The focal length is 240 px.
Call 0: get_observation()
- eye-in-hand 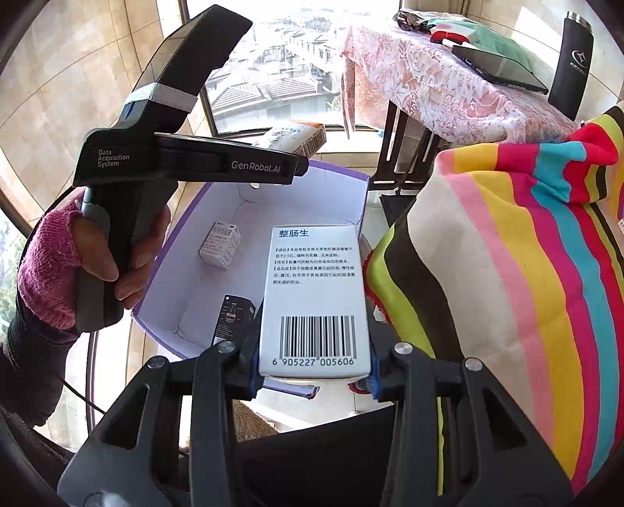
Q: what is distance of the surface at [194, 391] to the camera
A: 5.4 centimeters
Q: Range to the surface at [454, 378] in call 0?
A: 6.3 centimeters
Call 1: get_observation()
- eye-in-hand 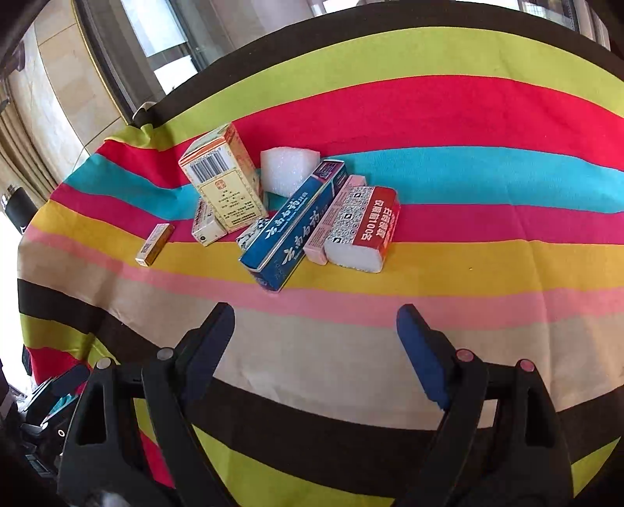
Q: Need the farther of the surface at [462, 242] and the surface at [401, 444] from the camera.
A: the surface at [462, 242]
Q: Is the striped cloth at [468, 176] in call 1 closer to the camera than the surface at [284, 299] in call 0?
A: no
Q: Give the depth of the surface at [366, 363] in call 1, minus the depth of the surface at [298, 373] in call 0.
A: 7.0 centimeters
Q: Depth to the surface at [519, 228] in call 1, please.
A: 16.2 centimeters
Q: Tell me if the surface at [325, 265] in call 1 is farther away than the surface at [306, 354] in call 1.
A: yes
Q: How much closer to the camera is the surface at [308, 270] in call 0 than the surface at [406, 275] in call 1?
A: 7.8 centimeters
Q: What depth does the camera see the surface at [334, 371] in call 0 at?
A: 7.5 centimeters
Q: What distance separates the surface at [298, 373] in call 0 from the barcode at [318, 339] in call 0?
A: 1.5 centimeters
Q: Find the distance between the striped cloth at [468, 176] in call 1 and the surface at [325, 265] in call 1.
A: 16.8 centimeters
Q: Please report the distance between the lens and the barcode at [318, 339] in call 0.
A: 8.3 centimeters
